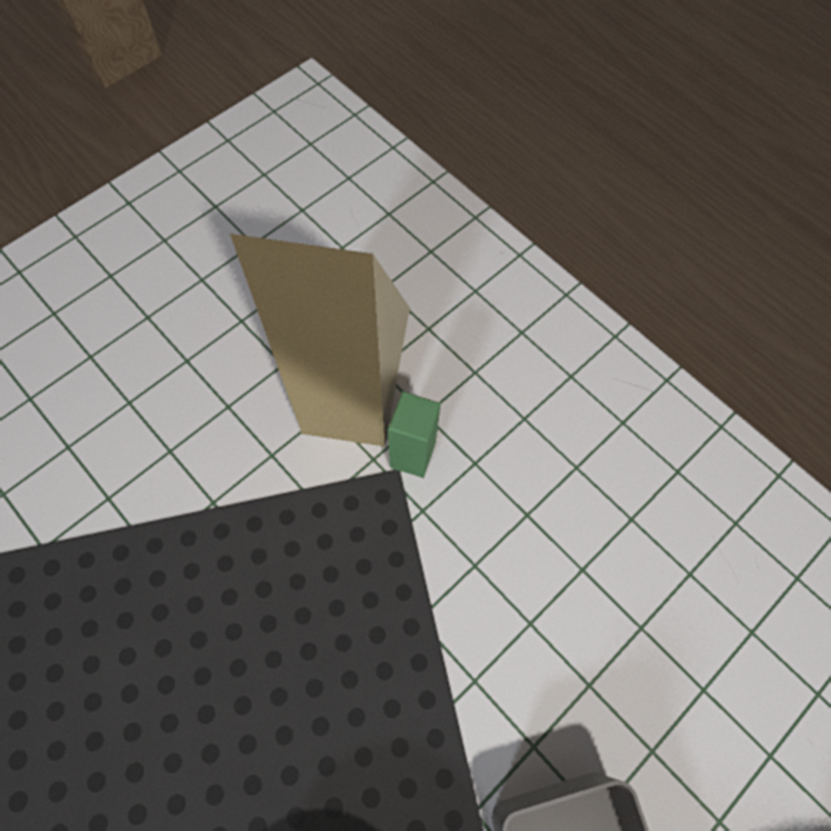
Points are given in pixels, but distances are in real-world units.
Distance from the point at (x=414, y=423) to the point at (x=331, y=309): 0.09 meters
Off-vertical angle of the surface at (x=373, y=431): 0°
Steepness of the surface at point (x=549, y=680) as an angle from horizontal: 0°
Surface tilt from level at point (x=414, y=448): 90°
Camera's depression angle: 67°
